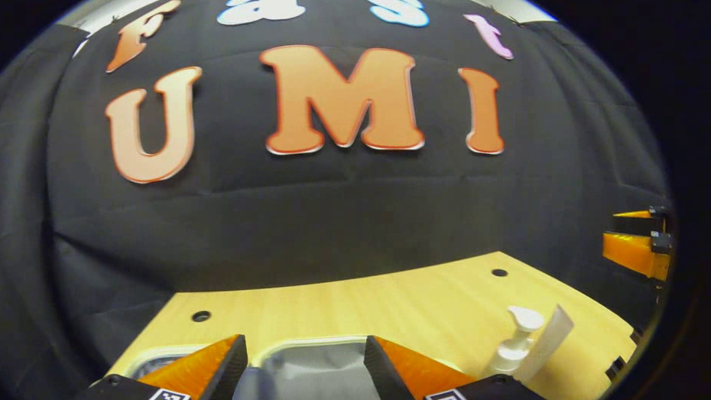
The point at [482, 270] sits 26.6 inches from the camera.
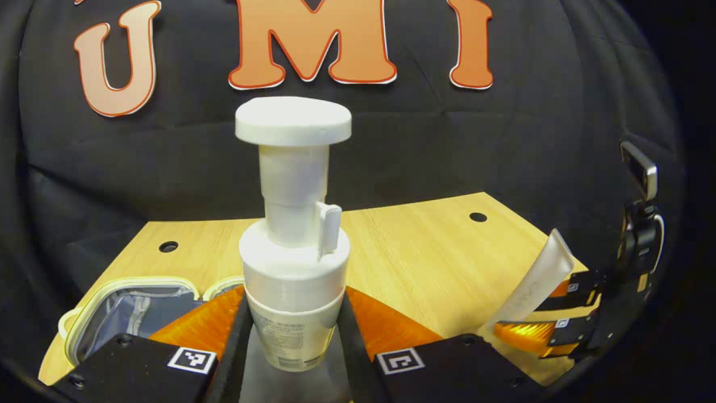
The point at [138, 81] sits 14.6 inches from the camera.
